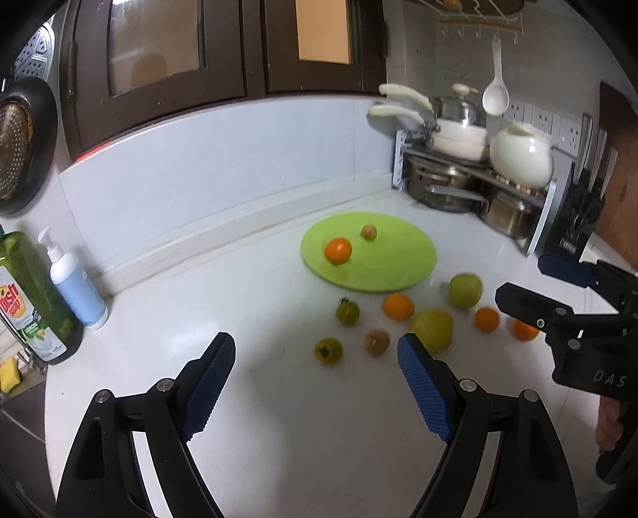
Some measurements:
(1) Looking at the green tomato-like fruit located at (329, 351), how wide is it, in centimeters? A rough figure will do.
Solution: It's about 3 cm across.
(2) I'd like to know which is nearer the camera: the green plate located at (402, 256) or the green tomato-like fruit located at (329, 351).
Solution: I'd say the green tomato-like fruit.
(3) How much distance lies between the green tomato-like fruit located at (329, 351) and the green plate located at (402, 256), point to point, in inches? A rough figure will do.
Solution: That's roughly 9 in.
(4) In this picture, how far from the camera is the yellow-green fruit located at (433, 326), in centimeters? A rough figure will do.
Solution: 22 cm, roughly.
